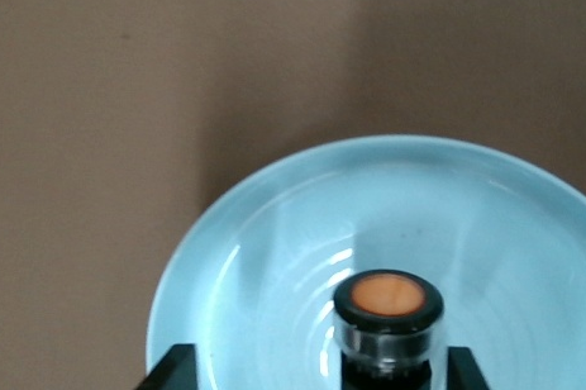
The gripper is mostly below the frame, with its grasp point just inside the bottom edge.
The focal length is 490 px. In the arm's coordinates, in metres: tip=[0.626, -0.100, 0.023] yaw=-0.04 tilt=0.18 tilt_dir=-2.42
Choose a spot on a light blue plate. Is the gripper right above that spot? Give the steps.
Light blue plate: at (557, 303)
Spot straight below the gripper: (333, 342)
Offset right in the picture: about 0.081 m
Offset up in the picture: about 0.019 m
Picture right, in the arm's axes = (cos(yaw), sin(yaw)) = (cos(-0.04), sin(-0.04)) = (0.999, -0.040)
Picture up, in the arm's axes = (-sin(yaw), cos(yaw)) = (0.040, 0.999)
Move = offset right * picture right + offset up * picture up = 0.081 * (0.999, -0.040) + 0.019 * (0.040, 0.999) = (0.082, 0.016) m
Goal = tip + move = (0.626, -0.100) + (0.082, 0.016) = (0.708, -0.084) m
Distance to move = sqrt(0.082^2 + 0.016^2) = 0.084 m
Lined up (within 0.02 m)? 0.084 >= 0.02, so no
